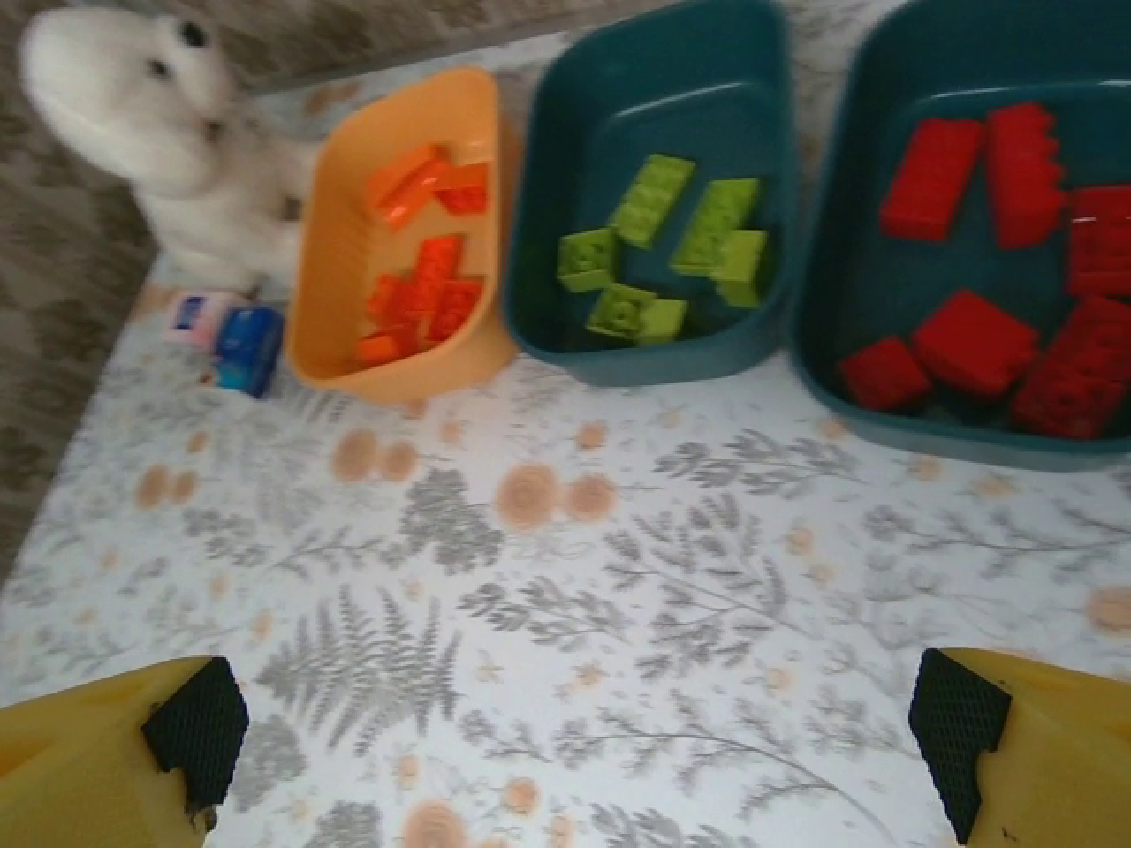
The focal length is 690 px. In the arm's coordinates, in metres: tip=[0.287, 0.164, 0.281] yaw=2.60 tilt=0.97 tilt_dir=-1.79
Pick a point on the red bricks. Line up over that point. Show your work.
Red bricks: pixel (997, 336)
Going straight down, the gripper lands at: (827, 737)
Gap right in the picture ~ 0.107 m
Gap up in the picture ~ 0.162 m
Picture right, in the arm's axes = (cos(yaw), sin(yaw)) = (cos(2.60), sin(2.60)) = (-0.857, 0.516)
Picture up, in the arm's axes = (-sin(yaw), cos(yaw)) = (-0.516, -0.857)
Move = gap right * picture right + gap up * picture up = 0.107 * (-0.857, 0.516) + 0.162 * (-0.516, -0.857) = (-0.175, -0.084) m
Target = tip + move = (0.287, 0.164) + (-0.175, -0.084) = (0.112, 0.080) m
Length of the move = sqrt((-0.175)**2 + (-0.084)**2) = 0.194 m
Lined up to begin with (within 0.02 m)? 0.194 >= 0.02, so no
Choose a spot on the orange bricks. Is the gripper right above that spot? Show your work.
Orange bricks: pixel (421, 290)
Going straight down, the gripper lands at: (827, 737)
Gap right in the picture ~ -0.225 m
Gap up in the picture ~ 0.301 m
Picture right, in the arm's axes = (cos(yaw), sin(yaw)) = (cos(2.60), sin(2.60)) = (-0.857, 0.516)
Picture up, in the arm's axes = (-sin(yaw), cos(yaw)) = (-0.516, -0.857)
Move = gap right * picture right + gap up * picture up = -0.225 * (-0.857, 0.516) + 0.301 * (-0.516, -0.857) = (0.038, -0.374) m
Target = tip + move = (0.287, 0.164) + (0.038, -0.374) = (0.325, -0.210) m
Length of the move = sqrt(0.038**2 + (-0.374)**2) = 0.376 m
Lined up (within 0.02 m)? 0.376 >= 0.02, so no
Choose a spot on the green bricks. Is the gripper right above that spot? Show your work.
Green bricks: pixel (716, 219)
Going straight down, the gripper lands at: (827, 737)
Gap right in the picture ~ -0.012 m
Gap up in the picture ~ 0.286 m
Picture right, in the arm's axes = (cos(yaw), sin(yaw)) = (cos(2.60), sin(2.60)) = (-0.857, 0.516)
Picture up, in the arm's axes = (-sin(yaw), cos(yaw)) = (-0.516, -0.857)
Move = gap right * picture right + gap up * picture up = -0.012 * (-0.857, 0.516) + 0.286 * (-0.516, -0.857) = (-0.137, -0.251) m
Target = tip + move = (0.287, 0.164) + (-0.137, -0.251) = (0.150, -0.087) m
Length of the move = sqrt((-0.137)**2 + (-0.251)**2) = 0.286 m
Lined up (within 0.02 m)? 0.286 >= 0.02, so no
